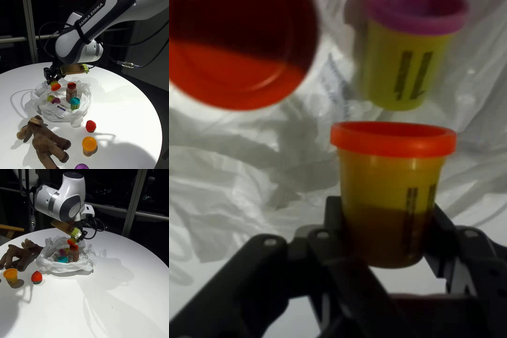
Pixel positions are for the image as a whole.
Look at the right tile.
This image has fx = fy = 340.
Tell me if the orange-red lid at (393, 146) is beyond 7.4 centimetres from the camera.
Yes

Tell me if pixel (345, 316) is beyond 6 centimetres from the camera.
Yes

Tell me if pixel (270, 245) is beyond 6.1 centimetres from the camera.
Yes

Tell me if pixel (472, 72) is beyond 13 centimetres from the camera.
Yes

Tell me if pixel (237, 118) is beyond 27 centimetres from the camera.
No

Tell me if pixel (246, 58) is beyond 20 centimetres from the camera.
No

